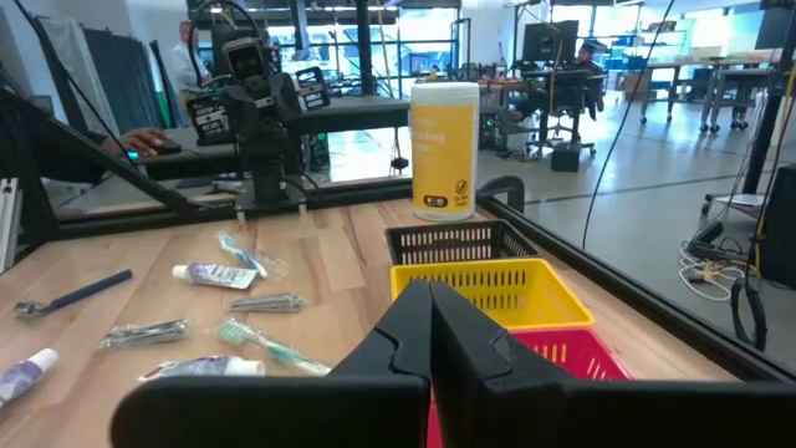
On which side of the white lid seen at column 45, row 359, right or left as the camera sees it, should a brace go so it doesn't tip when the gripper pulls it sideways?
a. right b. left
=> a
Spin the picture a full turn in its own plane. Which side of the white lid seen at column 45, row 359 is the tube seen at column 203, row 274 on then, right or left?
a. right b. left
=> a
If the tube seen at column 203, row 274 were slid sideways to the farther side edge of the photo, which edge would it reach, right or left?
a. left b. right
=> b
